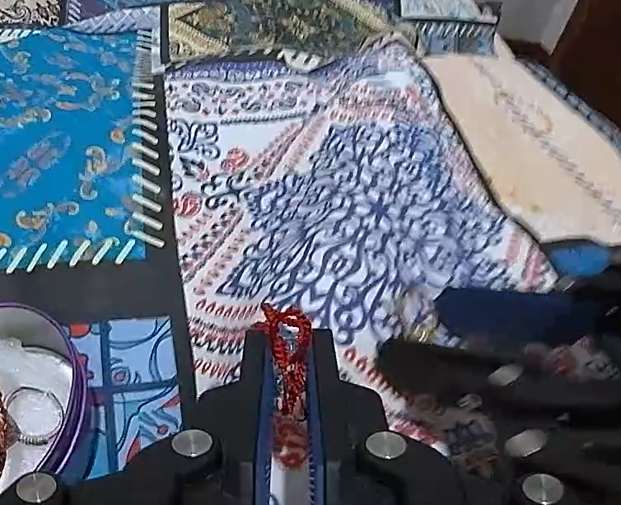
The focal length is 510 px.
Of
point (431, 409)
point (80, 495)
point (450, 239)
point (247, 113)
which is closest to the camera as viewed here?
point (80, 495)

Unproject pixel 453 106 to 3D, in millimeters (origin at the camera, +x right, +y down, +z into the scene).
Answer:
(88, -88, 291)

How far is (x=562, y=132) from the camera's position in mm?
344

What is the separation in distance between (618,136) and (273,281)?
354 mm

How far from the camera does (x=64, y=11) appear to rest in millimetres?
426

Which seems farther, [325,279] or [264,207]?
[264,207]

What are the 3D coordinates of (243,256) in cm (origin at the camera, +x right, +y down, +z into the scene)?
(-2.8, 0.2, 21.2)

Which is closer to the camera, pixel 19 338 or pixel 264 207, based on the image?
pixel 19 338

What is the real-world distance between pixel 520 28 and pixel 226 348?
227.7 centimetres

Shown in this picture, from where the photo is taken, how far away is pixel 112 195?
22.2cm

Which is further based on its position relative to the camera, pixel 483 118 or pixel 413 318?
pixel 483 118

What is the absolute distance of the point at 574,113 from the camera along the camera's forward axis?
1.208ft

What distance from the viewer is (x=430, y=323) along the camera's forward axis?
17.3 centimetres

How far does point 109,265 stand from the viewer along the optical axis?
0.665 ft

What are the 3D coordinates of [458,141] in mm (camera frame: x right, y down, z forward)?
(80, -59, 260)

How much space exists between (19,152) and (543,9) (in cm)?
230.0

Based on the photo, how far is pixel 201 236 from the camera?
225mm

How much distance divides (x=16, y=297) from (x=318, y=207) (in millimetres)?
130

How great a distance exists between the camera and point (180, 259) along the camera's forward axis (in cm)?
21.4

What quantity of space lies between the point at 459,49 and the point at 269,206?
1.468 feet

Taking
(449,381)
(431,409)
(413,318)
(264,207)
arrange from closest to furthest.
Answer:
(449,381)
(431,409)
(413,318)
(264,207)

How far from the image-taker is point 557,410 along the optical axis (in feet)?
0.327

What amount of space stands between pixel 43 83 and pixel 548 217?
0.990ft
